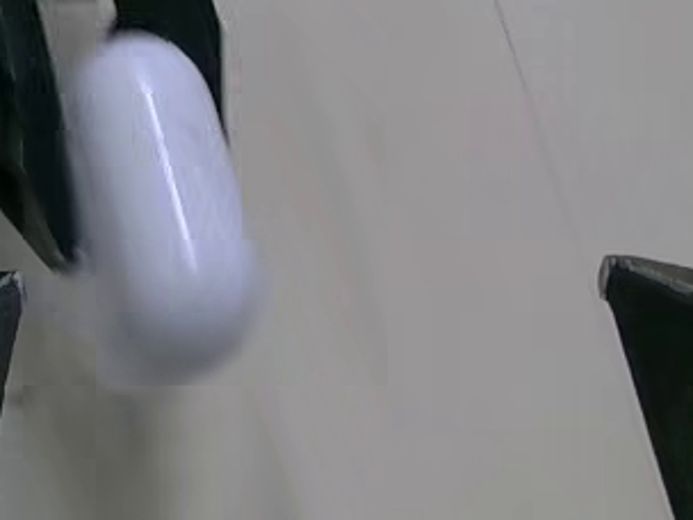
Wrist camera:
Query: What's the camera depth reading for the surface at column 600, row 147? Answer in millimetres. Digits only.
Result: 398
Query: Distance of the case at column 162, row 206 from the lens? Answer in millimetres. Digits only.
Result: 118
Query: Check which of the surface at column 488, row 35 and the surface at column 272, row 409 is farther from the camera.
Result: surface at column 488, row 35
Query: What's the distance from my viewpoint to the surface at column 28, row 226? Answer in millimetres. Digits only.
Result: 123
